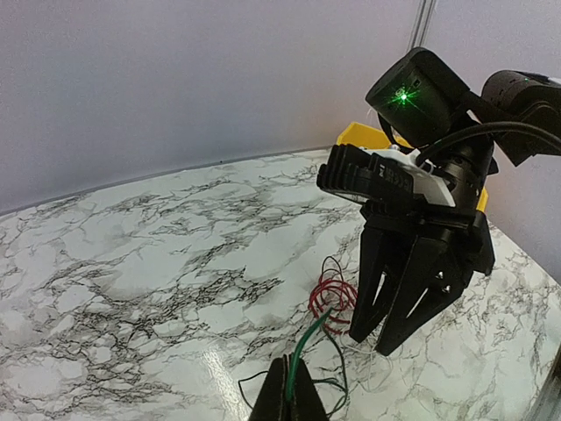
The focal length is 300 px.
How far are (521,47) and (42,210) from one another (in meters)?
1.079

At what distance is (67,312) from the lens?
29.6cm

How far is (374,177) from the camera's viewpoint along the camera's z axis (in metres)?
0.135

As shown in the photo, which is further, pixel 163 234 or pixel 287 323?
pixel 163 234

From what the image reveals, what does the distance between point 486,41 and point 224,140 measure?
69.9cm

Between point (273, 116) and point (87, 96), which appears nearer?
point (87, 96)

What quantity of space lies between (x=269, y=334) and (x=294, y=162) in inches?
16.82

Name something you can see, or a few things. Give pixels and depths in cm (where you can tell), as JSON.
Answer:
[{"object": "green cable", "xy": [297, 351]}, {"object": "red coil", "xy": [333, 297], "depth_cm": 39.2}]

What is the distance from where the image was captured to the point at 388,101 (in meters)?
0.198

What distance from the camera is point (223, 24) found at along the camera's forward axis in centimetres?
45.7

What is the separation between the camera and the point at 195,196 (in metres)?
0.516

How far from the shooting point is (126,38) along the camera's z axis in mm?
384

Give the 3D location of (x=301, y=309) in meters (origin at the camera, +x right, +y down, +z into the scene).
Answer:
(0.019, 0.120, 0.372)

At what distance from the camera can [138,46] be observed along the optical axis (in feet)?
1.330

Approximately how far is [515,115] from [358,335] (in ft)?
0.661

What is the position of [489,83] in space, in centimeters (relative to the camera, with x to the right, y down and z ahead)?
(18.3, -11.9, 20.4)

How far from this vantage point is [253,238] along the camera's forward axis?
45.9 centimetres

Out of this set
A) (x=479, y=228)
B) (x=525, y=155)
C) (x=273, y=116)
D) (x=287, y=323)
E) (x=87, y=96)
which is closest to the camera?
(x=479, y=228)
